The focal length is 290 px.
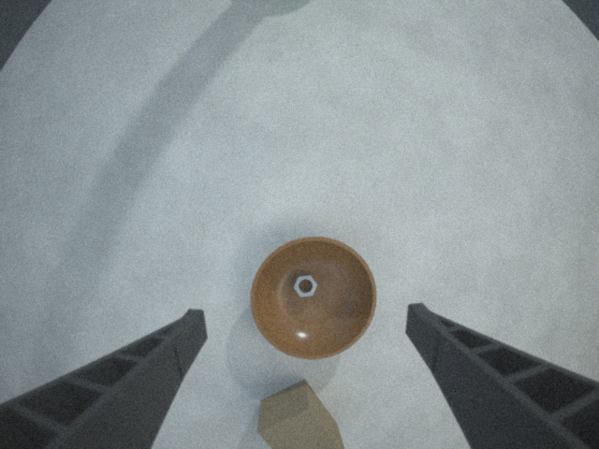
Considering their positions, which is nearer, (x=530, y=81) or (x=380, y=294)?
(x=380, y=294)

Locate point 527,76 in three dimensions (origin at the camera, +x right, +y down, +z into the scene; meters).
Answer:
(0.287, -0.187, 0.260)

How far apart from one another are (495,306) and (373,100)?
0.773ft

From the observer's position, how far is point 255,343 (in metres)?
0.232

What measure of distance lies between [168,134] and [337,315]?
8.40 inches

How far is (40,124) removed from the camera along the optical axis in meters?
0.227

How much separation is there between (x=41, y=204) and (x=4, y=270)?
0.107 meters

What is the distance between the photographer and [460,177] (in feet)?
0.812

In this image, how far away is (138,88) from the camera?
23.5 centimetres

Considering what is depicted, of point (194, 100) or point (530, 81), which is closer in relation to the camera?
point (194, 100)

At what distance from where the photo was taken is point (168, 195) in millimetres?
233

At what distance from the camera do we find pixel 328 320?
0.232 m

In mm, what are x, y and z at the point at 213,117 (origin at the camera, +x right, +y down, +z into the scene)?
(-74, -93, 237)

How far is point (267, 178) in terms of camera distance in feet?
0.781

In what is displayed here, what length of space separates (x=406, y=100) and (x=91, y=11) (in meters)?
0.391

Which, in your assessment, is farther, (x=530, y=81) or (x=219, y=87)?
(x=530, y=81)

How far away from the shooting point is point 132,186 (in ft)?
0.759

